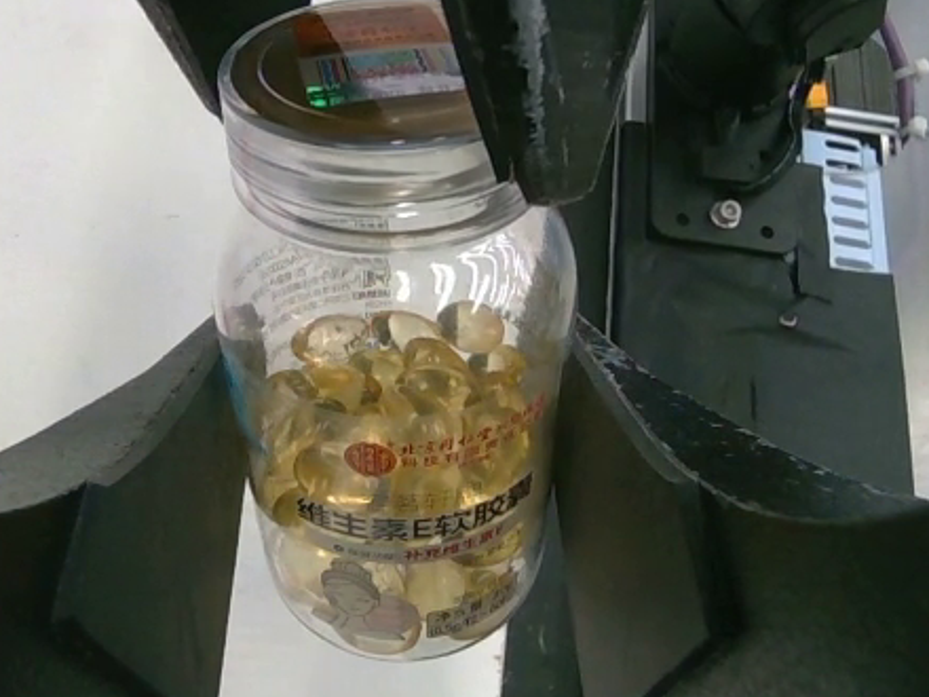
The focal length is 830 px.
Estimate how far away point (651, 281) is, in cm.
37.7
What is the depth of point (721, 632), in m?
0.063
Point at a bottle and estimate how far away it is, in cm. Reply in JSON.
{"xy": [395, 292], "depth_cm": 10.1}
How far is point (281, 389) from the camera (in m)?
0.109
